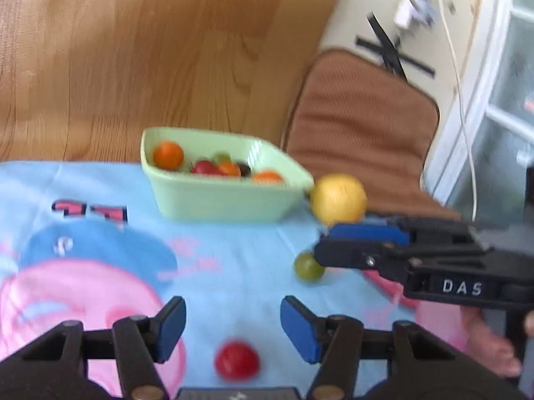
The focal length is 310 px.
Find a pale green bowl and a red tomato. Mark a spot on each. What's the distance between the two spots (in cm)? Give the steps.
Pale green bowl: at (214, 205), depth ≈ 27.7 cm
Red tomato: at (236, 360), depth ≈ 16.1 cm
Difference across the image ≈ 9.9 cm
Depth difference = 27.7 - 16.1 = 11.6 cm
Total distance = sqrt(difference across the image^2 + depth difference^2) = sqrt(9.9^2 + 11.6^2) = 15.3 cm
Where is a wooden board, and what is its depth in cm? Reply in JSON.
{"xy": [107, 53], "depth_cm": 32.8}
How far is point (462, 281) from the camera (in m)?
0.121
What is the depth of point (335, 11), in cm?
37.3
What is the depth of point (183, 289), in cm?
21.5
